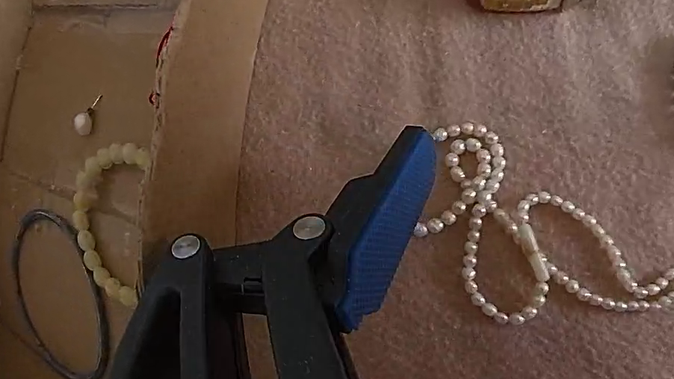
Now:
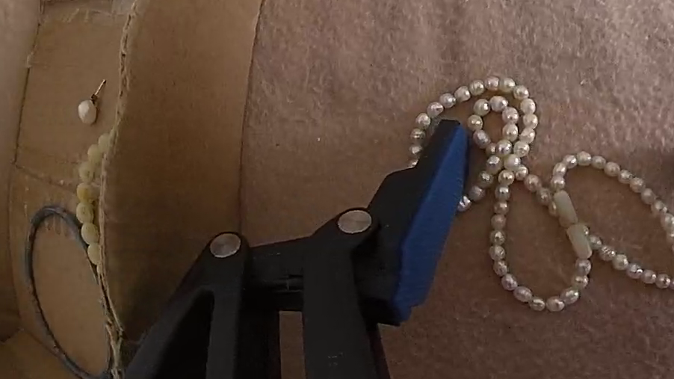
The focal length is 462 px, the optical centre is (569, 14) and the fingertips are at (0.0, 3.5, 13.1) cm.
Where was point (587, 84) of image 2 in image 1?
[548, 133]
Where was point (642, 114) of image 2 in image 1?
[593, 161]
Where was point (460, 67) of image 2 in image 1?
[439, 111]
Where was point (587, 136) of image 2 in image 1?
[547, 178]
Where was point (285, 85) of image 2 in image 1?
[280, 117]
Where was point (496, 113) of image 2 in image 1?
[471, 153]
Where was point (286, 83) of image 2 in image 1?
[281, 115]
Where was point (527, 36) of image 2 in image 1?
[498, 88]
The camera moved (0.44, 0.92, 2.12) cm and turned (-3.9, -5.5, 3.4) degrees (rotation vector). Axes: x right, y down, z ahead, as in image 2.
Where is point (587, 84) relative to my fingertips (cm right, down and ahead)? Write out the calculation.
In image 1: (548, 133)
Lens distortion: too large to triangulate
Depth by eye ≈ 13.1 cm
Right of the camera = (x − centre x) × depth ÷ focal length = (587 − 569) × 13.1 ÷ 462 = 0.5 cm
Down from the camera = (y − centre y) × depth ÷ focal length = (84 − 14) × 13.1 ÷ 462 = 2.0 cm
Offset = (right, down, depth) − fingertips = (0.5, 2.0, 13.1) − (0.0, 3.5, 13.1) = (0.5, -1.5, 0.0) cm
If I closed now, would that point be between the fingertips? maybe
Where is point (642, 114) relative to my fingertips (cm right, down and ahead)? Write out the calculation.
In image 1: (593, 161)
Lens distortion: too large to triangulate
Depth by eye ≈ 12.8 cm
Right of the camera = (x − centre x) × depth ÷ focal length = (642 − 569) × 12.8 ÷ 462 = 2.0 cm
Down from the camera = (y − centre y) × depth ÷ focal length = (114 − 14) × 12.8 ÷ 462 = 2.8 cm
Offset = (right, down, depth) − fingertips = (2.0, 2.8, 12.8) − (0.0, 3.5, 13.1) = (2.0, -0.7, -0.3) cm
If I closed now, would that point be between the fingertips? maybe
